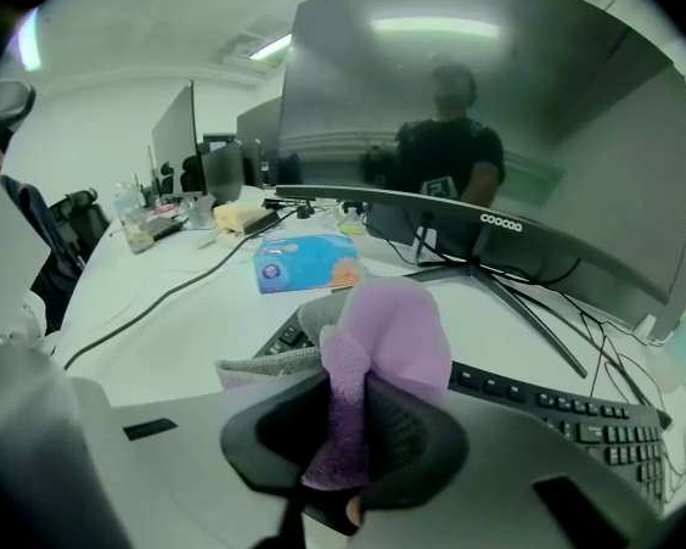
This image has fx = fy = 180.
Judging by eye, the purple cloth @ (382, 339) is 104mm from the camera.
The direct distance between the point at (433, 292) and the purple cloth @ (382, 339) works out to 172mm.
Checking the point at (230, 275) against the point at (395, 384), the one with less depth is the point at (395, 384).
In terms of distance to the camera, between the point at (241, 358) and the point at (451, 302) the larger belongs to the point at (451, 302).
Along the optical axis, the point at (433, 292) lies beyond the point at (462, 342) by 71mm.
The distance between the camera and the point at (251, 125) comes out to 731mm.
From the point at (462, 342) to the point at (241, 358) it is 226mm.
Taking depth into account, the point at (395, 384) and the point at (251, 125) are 1133mm apart.
